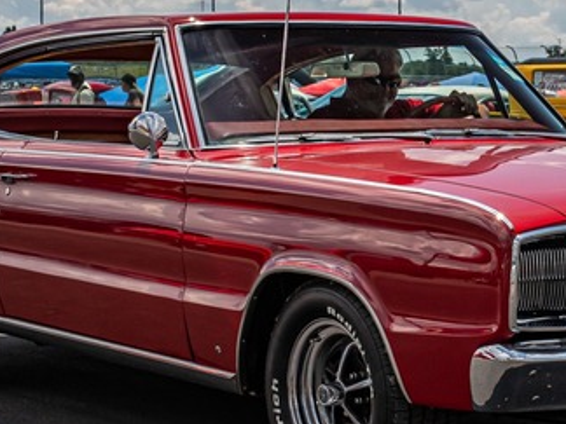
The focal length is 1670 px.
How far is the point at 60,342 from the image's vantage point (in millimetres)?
6338

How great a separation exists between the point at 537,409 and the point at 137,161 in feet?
6.43

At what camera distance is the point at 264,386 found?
540 centimetres

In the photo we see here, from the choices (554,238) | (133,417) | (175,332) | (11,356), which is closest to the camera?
(554,238)

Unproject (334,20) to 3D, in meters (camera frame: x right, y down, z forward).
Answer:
(0.20, -0.73, 6.40)

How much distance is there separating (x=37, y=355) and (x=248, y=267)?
330 cm

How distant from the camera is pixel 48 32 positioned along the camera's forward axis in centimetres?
712

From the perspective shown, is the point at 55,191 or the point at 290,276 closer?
the point at 290,276

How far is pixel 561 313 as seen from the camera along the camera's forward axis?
4553mm

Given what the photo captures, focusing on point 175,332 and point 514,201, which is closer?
point 514,201

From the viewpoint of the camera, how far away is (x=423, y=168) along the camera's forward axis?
5208 mm

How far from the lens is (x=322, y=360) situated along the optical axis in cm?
516

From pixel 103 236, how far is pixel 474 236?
1.86 metres

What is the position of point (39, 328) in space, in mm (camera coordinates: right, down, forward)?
(-920, 443, 6410)

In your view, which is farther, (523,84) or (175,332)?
(523,84)

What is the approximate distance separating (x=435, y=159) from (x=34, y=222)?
67.2 inches

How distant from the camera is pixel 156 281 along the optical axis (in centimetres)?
568

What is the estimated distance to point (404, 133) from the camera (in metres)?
6.08

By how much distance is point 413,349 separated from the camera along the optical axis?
4.61m

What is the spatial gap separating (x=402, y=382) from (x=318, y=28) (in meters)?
2.02

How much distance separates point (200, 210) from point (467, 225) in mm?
1265

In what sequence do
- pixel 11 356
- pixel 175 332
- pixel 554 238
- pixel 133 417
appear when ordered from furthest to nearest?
pixel 11 356 → pixel 133 417 → pixel 175 332 → pixel 554 238

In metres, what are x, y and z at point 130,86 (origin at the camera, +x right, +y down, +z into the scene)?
(-0.60, -0.49, 6.64)
